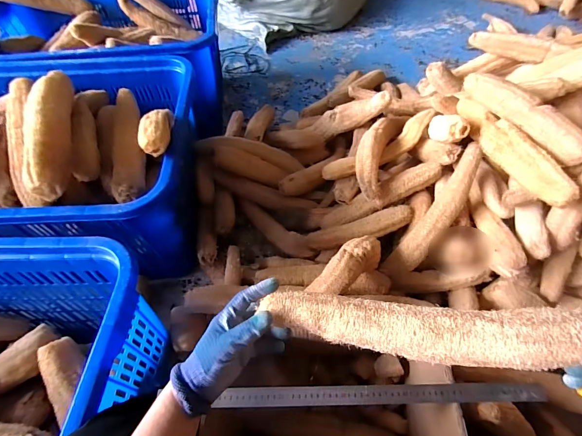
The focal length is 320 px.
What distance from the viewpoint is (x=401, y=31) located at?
193.7cm

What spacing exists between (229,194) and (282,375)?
0.575 metres

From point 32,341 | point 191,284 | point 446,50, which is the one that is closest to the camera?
point 32,341

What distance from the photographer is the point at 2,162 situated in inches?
28.90

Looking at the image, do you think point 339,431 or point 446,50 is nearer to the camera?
point 339,431

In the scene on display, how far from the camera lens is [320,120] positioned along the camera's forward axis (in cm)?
120.5

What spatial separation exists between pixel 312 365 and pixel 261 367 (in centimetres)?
13.0

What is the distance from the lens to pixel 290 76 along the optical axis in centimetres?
168.5

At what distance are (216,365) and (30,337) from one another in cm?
62.5

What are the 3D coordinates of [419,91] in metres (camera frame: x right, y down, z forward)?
(0.491, -0.479, 1.244)

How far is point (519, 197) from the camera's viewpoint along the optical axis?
0.734 m

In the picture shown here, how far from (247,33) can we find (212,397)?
6.700 ft

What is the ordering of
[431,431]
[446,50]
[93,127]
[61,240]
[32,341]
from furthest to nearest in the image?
[446,50], [93,127], [32,341], [61,240], [431,431]

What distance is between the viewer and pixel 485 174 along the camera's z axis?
832 millimetres

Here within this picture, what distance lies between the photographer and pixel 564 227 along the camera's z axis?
68.2 cm

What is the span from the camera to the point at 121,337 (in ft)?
1.711

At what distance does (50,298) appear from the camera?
753 millimetres

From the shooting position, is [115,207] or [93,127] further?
[93,127]

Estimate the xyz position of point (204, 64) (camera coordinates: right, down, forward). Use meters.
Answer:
(-0.289, -0.517, 1.147)

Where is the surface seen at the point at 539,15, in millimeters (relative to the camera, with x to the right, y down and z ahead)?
(1492, -1208, 1955)

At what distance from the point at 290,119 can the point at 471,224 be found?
93.0 cm

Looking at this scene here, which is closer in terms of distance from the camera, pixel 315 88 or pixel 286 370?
pixel 286 370

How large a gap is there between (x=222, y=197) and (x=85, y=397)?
0.689m
